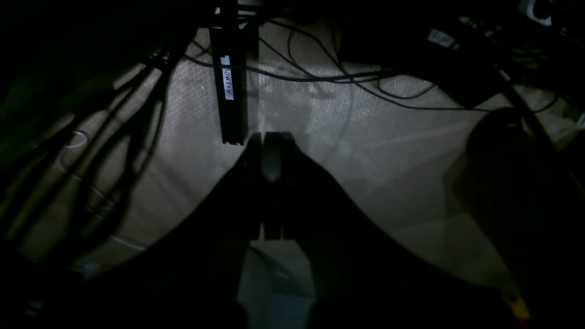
Question: What is the distance between the camera and the spot at pixel (130, 77)? No need to be exact. Don't use digits.
Answer: fifty-eight centimetres

Question: Which of the spot at pixel (281, 18) and the spot at pixel (345, 99) is at the greater distance from the camera?
Answer: the spot at pixel (345, 99)

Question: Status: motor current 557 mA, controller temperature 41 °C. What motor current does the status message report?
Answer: The reported motor current is 557 mA.

Question: What is the Euclidean distance between the dark post at (231, 92) and the spot at pixel (441, 154)? No need to be exact. Don't use digits.
Answer: fifty-five centimetres

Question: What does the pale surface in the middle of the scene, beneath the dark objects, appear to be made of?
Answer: It appears to be made of a woven or textured fabric-like material, although the dim lighting makes this uncertain.

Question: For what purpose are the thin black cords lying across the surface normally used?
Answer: Carrying electrical power or signals

Question: what depth is the spot at pixel (140, 176) at
No need to be exact. Don't use digits.
Answer: eighty centimetres

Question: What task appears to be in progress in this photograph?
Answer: The gripper appears to be positioned among cables and dark equipment, possibly to handle them, but the exact task is not clear.

